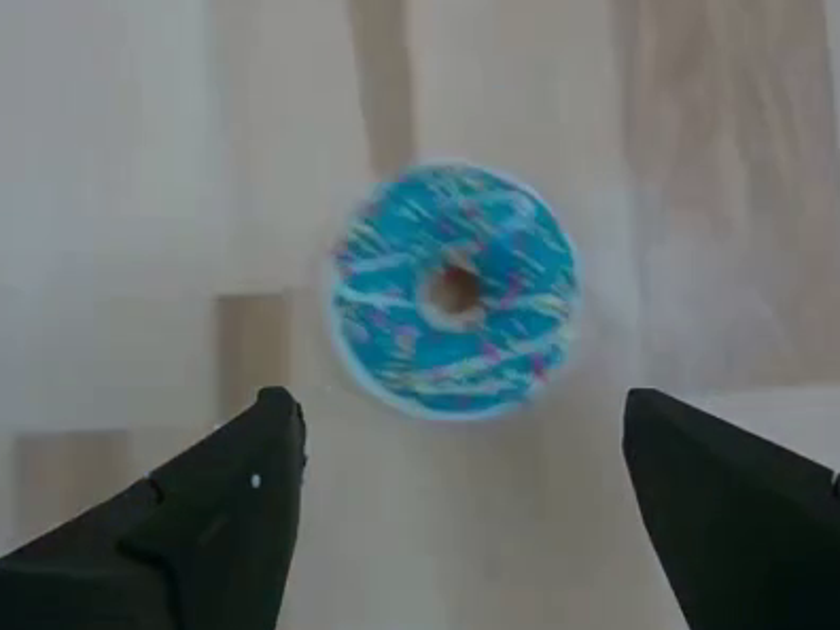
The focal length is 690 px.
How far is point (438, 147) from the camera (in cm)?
14.6
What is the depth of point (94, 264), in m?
0.14
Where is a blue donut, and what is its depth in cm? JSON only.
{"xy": [448, 365], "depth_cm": 12.5}
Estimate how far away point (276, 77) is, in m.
0.15
